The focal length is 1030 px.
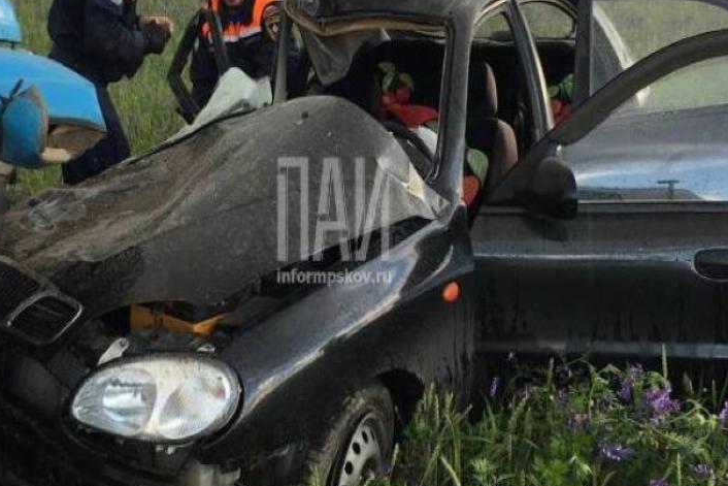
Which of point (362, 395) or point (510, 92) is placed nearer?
point (362, 395)

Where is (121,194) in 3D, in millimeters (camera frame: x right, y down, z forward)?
(-693, -138, 2902)

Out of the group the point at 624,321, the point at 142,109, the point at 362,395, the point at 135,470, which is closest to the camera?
the point at 135,470

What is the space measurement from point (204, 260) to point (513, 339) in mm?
1034

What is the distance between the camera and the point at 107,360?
226 centimetres

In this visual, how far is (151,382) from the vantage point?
7.02ft

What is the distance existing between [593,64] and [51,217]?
1.79m

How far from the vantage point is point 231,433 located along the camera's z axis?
6.95ft

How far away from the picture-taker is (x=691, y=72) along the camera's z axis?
2969 millimetres

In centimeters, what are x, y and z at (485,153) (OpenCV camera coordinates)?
(39, -29, 328)

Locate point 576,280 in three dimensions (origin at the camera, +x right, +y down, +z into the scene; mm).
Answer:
(601, 104, 2923)

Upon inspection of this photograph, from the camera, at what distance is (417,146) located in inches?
126

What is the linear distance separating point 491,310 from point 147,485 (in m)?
1.21

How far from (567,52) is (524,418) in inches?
79.6

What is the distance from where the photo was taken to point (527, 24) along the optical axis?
3.62 metres

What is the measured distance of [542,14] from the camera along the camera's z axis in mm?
3962

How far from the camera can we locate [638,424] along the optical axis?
267 centimetres

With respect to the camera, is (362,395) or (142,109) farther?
(142,109)

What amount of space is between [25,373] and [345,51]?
5.89 ft

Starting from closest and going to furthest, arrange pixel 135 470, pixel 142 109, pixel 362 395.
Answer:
1. pixel 135 470
2. pixel 362 395
3. pixel 142 109

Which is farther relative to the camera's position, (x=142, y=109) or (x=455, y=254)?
(x=142, y=109)

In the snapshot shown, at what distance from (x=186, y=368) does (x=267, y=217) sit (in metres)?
0.50

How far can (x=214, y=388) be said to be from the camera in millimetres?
2139
